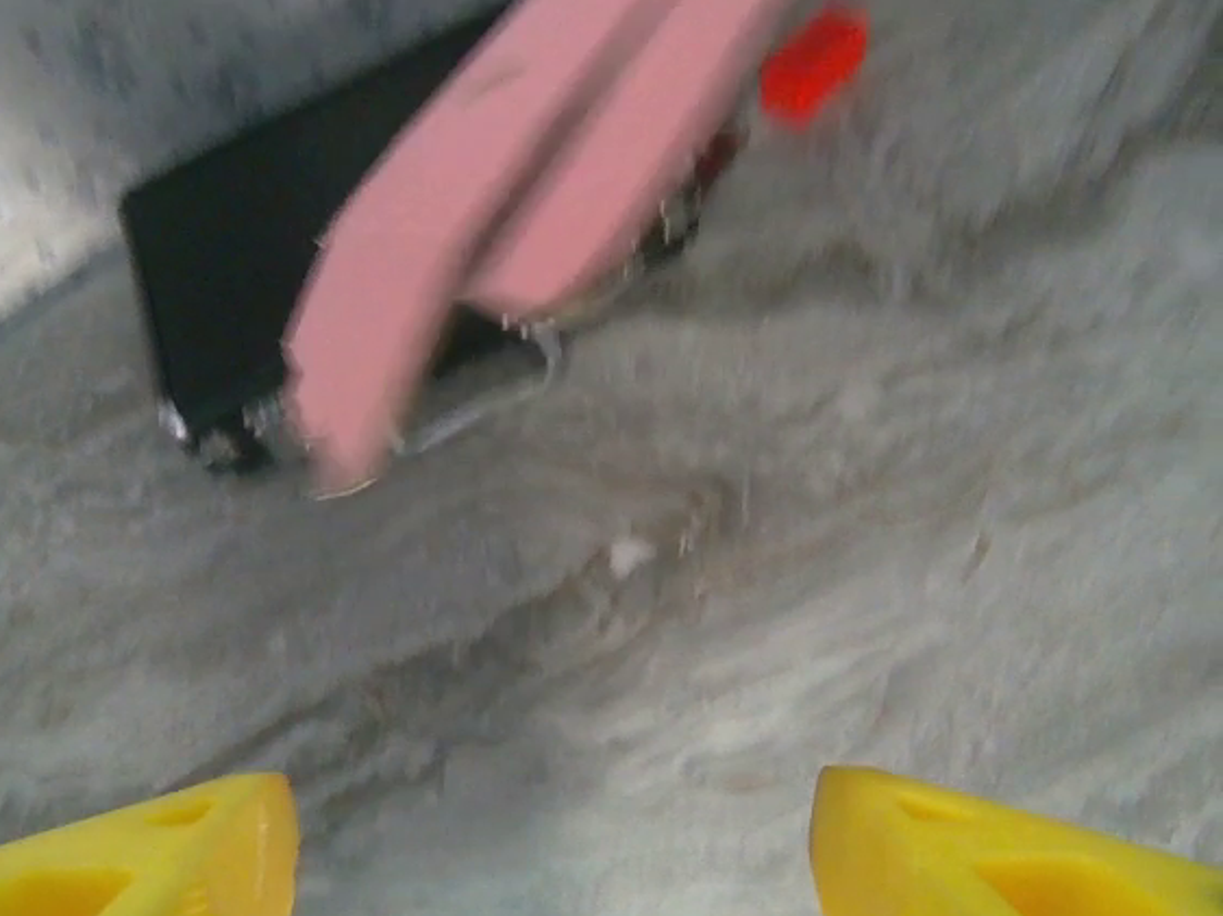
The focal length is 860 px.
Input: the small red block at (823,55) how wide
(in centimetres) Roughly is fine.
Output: 4 cm
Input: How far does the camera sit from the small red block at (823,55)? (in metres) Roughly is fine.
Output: 0.48 m
